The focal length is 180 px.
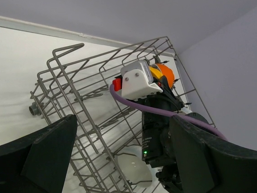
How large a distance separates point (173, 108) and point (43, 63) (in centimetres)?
38.7

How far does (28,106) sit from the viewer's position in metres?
0.445

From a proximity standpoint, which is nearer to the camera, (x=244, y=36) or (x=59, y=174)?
(x=59, y=174)

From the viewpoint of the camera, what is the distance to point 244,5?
2.149 ft

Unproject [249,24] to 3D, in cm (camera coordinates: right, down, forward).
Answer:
(48.6, -29.0, 69.6)

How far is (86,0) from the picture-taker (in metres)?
0.486

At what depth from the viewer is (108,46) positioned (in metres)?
0.676

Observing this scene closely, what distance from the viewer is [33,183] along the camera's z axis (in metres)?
0.079

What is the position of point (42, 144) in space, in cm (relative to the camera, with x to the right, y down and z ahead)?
(-4.3, 2.4, 8.8)

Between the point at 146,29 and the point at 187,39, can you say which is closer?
the point at 146,29

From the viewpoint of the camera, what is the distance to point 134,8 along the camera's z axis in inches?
21.82

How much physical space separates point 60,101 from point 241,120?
712 mm

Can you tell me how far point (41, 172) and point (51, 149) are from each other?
1.4 cm

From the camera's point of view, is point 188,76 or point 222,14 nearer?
point 222,14

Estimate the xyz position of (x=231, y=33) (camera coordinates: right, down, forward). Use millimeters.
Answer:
(446, -271, 750)

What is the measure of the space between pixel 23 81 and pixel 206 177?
19.57 inches

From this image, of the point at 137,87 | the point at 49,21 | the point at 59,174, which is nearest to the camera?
the point at 59,174

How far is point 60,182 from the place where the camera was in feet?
0.355

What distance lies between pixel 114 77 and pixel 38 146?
561 mm

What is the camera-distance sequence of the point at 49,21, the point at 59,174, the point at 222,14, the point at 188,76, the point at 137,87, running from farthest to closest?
the point at 188,76 → the point at 222,14 → the point at 49,21 → the point at 137,87 → the point at 59,174

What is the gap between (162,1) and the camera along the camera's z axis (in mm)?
550

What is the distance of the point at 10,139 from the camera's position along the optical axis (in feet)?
1.317

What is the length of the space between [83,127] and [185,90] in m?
0.728
